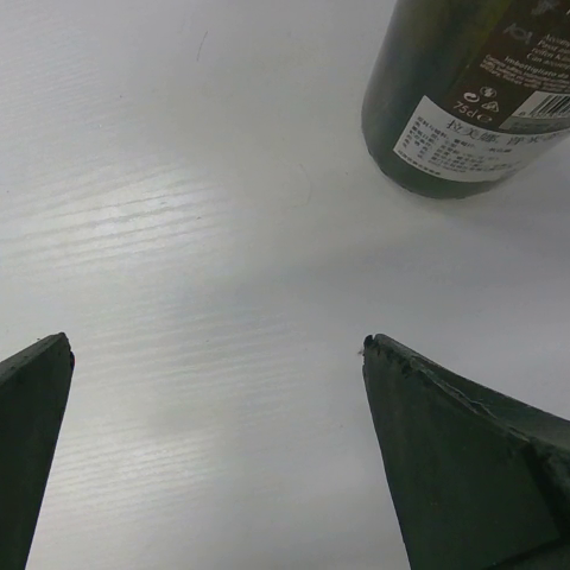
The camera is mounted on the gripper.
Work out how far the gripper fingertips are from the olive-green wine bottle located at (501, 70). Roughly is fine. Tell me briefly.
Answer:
About 10 cm.
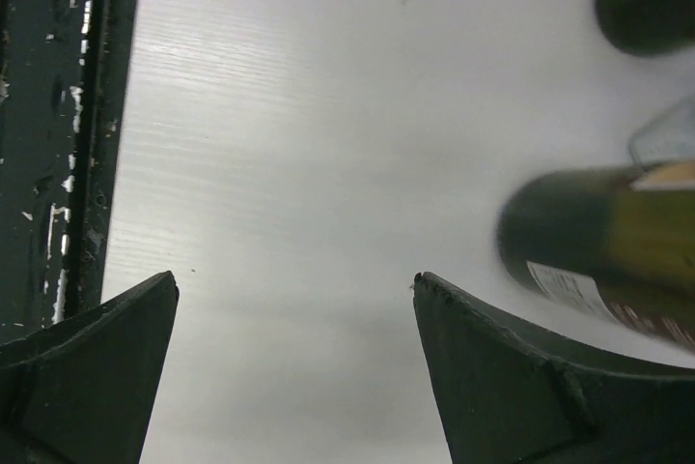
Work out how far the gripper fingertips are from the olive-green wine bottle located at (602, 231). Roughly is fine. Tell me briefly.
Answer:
About 12 cm.
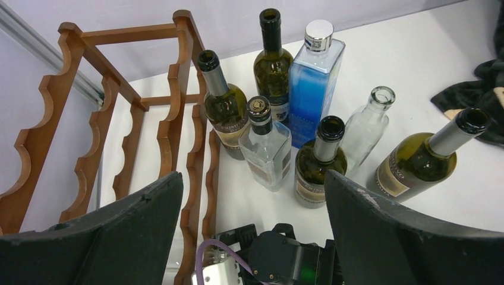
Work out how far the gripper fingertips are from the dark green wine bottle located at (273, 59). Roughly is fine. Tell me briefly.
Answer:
About 31 cm.
